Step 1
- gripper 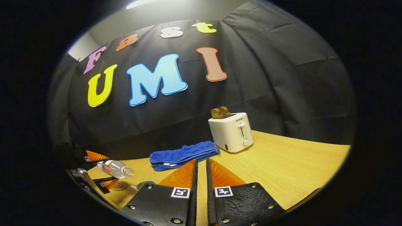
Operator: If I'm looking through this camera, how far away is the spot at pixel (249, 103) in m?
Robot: approx. 0.671 m
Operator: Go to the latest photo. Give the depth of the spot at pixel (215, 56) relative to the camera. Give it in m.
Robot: approx. 0.669 m
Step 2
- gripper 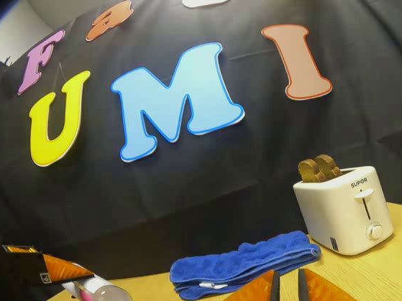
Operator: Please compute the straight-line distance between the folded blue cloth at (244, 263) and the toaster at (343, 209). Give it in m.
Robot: approx. 0.249 m
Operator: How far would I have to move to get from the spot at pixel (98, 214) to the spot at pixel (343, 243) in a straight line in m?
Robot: approx. 0.681 m
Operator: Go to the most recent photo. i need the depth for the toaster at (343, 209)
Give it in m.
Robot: approx. 0.321 m
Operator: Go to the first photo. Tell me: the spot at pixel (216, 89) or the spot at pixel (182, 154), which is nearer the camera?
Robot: the spot at pixel (182, 154)
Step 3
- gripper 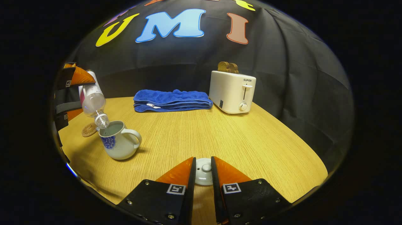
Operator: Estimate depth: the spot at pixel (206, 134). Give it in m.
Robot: approx. 0.258 m
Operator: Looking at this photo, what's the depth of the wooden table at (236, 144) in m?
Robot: approx. 0.223 m
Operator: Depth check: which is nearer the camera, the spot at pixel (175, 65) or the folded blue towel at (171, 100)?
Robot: the folded blue towel at (171, 100)
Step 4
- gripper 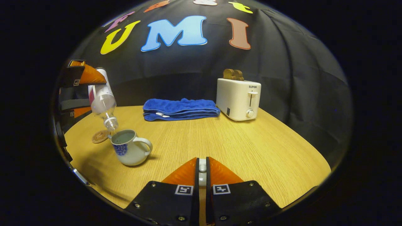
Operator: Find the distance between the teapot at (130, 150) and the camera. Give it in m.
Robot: approx. 0.147 m
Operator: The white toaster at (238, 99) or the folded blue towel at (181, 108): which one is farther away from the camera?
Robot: the folded blue towel
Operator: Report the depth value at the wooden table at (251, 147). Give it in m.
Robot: approx. 0.228 m
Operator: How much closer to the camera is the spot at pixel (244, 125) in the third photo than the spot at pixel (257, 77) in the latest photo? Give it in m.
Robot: 0.230 m
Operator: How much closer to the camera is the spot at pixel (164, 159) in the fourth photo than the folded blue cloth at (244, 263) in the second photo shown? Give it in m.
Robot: 0.238 m
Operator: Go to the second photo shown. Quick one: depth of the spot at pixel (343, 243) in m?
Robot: approx. 0.322 m
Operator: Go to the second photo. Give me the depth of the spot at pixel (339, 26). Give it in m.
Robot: approx. 0.626 m
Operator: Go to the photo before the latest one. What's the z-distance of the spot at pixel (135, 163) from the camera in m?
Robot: approx. 0.142 m
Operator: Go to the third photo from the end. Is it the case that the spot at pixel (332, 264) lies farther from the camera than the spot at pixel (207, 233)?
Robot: nope
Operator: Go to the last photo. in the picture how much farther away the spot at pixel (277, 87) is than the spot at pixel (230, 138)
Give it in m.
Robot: approx. 0.209 m
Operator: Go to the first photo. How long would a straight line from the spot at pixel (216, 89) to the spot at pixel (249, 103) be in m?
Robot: approx. 0.263 m
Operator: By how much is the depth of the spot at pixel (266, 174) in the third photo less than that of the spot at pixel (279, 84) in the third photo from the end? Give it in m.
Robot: 0.502 m
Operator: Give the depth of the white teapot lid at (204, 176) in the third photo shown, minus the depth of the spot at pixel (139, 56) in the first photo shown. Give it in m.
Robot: -0.448 m
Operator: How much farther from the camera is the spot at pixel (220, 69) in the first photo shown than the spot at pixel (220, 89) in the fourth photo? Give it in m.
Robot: 0.213 m
